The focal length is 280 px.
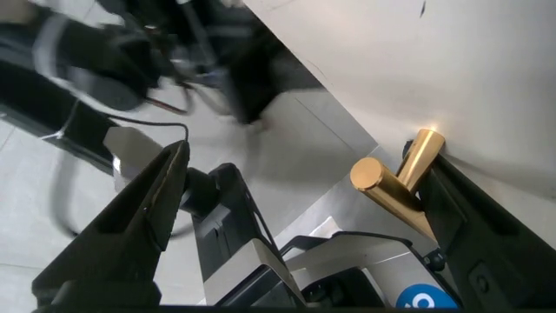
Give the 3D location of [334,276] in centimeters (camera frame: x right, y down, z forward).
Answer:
(14.5, 31.0, 74.2)

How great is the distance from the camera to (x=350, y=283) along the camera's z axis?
0.715m

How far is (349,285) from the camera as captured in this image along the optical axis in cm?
71.4

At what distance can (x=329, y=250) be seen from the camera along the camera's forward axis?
0.797m

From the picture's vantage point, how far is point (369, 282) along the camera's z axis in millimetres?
699

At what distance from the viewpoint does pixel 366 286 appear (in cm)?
69.5

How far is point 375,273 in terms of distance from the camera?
69.8 centimetres

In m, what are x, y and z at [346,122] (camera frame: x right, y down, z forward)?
(0.184, -0.094, 0.774)

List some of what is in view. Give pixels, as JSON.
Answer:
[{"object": "gold handle", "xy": [393, 179]}]

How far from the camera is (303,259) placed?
0.798 m

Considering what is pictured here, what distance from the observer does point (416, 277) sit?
25.16 inches
